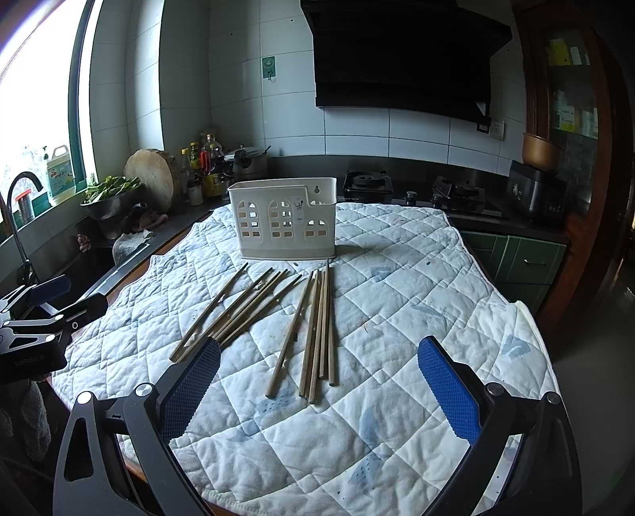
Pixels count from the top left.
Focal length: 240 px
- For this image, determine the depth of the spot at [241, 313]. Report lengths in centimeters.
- 32.9 centimeters
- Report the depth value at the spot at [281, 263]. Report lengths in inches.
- 17.8 inches
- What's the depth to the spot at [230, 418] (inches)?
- 8.0 inches
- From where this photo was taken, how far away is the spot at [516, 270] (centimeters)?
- 75.8 centimeters
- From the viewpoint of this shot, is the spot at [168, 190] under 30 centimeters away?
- no
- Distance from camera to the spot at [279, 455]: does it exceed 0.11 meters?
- yes
